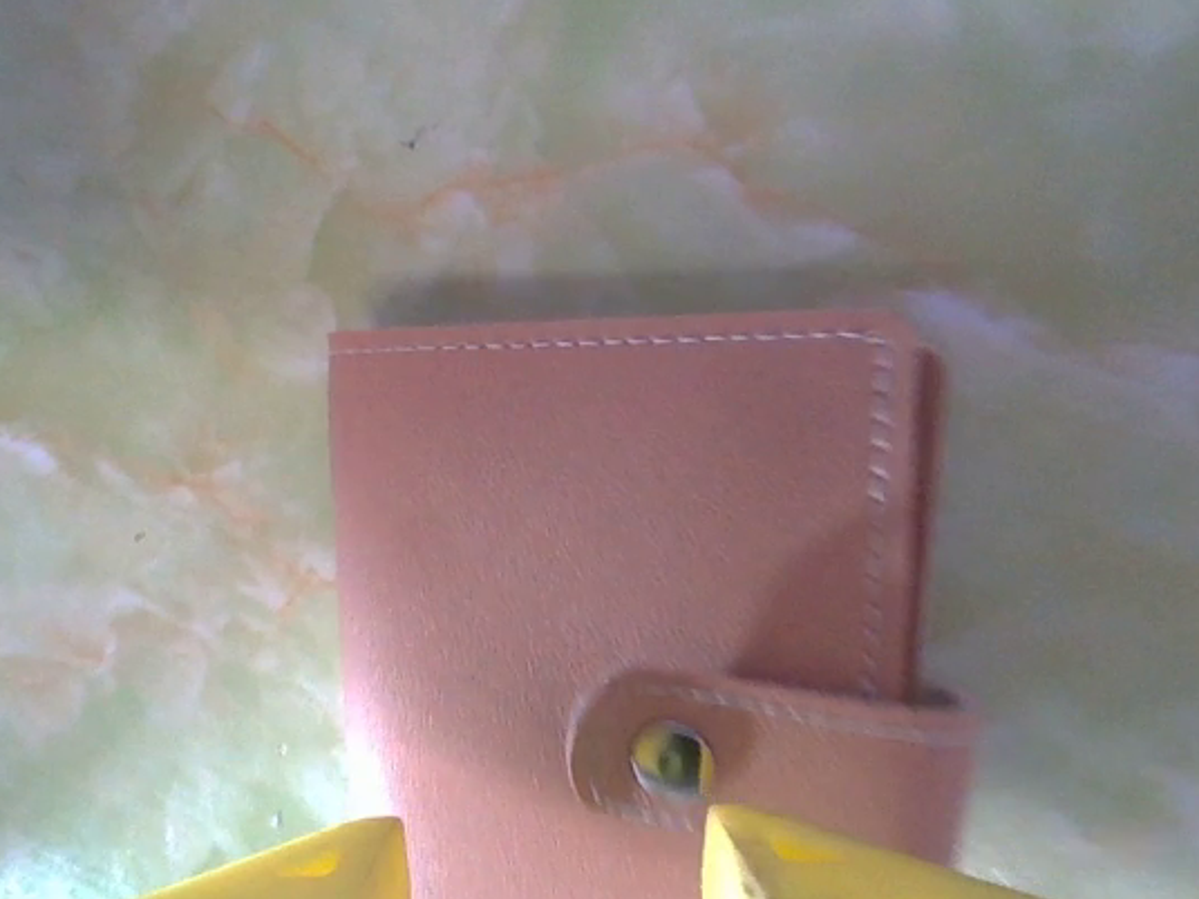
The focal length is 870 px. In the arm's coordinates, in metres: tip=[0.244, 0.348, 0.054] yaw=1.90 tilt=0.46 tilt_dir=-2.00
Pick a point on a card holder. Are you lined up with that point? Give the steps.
Card holder: pixel (600, 580)
Spot straight below the gripper: (611, 768)
Error right in the picture: about -0.001 m
Error up in the picture: about 0.025 m
Picture right, in the arm's axes = (cos(yaw), sin(yaw)) = (cos(1.90), sin(1.90)) = (-0.323, 0.946)
Picture up, in the arm's axes = (-sin(yaw), cos(yaw)) = (-0.946, -0.323)
Move = error right * picture right + error up * picture up = -0.001 * (-0.323, 0.946) + 0.025 * (-0.946, -0.323) = (-0.023, -0.009) m
Target = tip + move = (0.244, 0.348) + (-0.023, -0.009) = (0.221, 0.339) m
Distance to move = sqrt((-0.023)^2 + (-0.009)^2) = 0.025 m
Lined up (within 0.02 m)? 0.025 >= 0.02, so no
